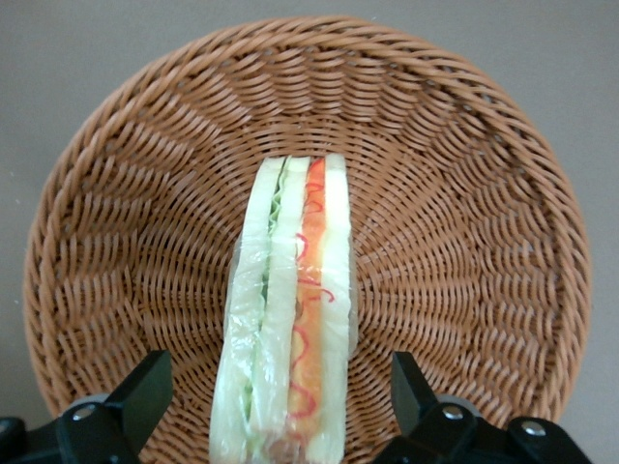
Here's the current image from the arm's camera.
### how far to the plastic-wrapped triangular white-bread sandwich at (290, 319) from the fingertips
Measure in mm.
27 millimetres.

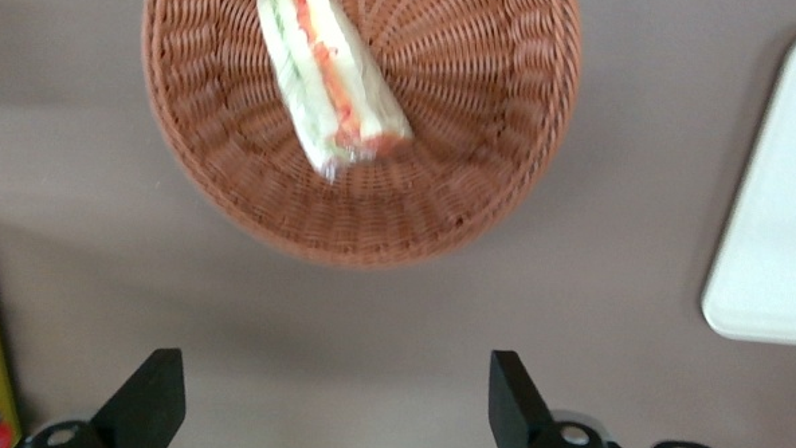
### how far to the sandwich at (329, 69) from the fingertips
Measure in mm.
189 millimetres.

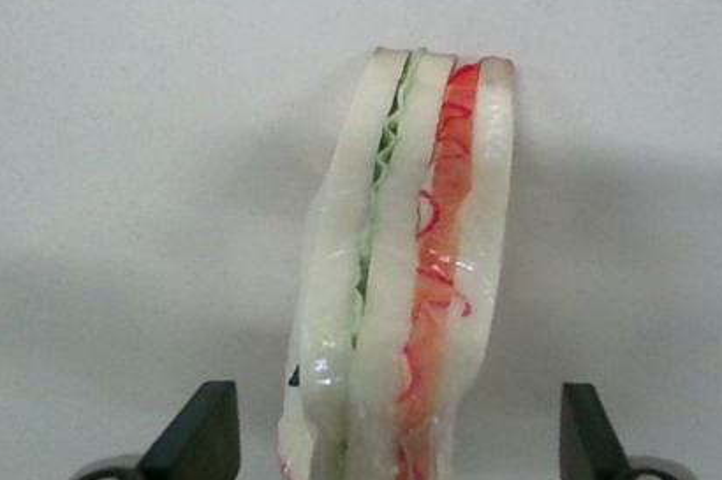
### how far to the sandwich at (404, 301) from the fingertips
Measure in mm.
28 millimetres.

